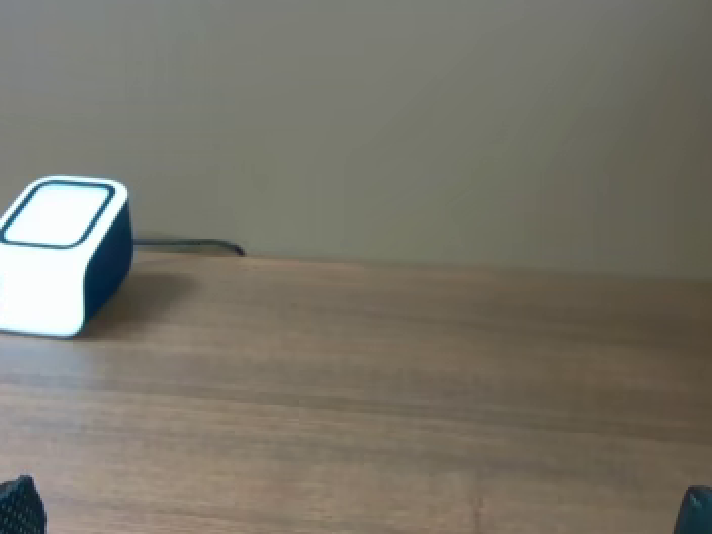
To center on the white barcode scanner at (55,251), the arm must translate left.
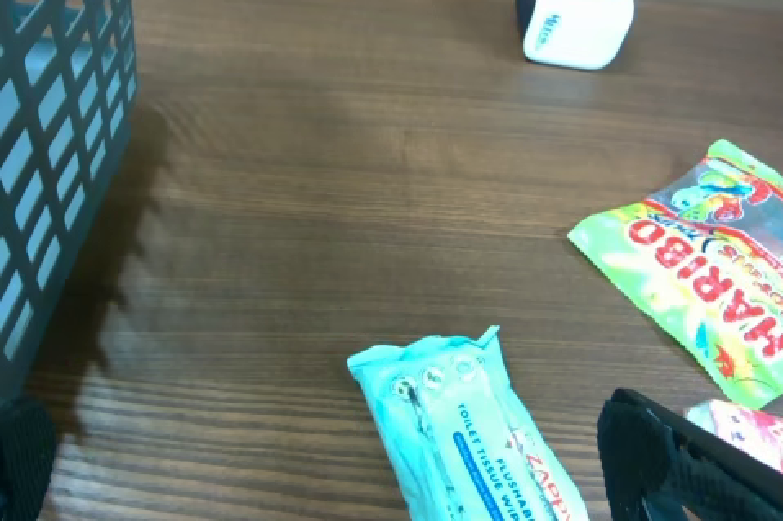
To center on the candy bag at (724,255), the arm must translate right.
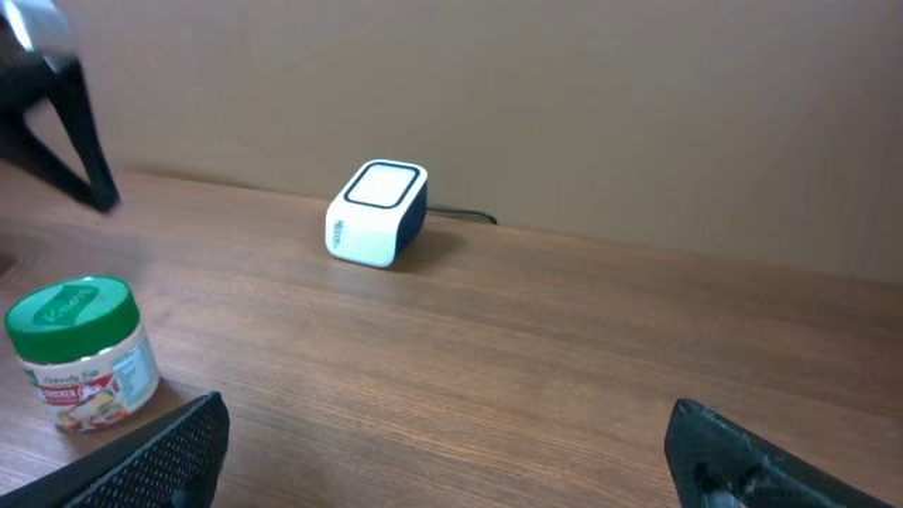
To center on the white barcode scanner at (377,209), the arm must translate left.
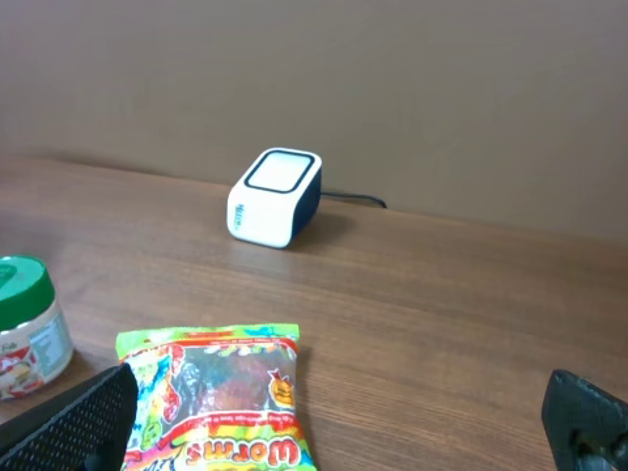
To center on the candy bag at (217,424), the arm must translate left.
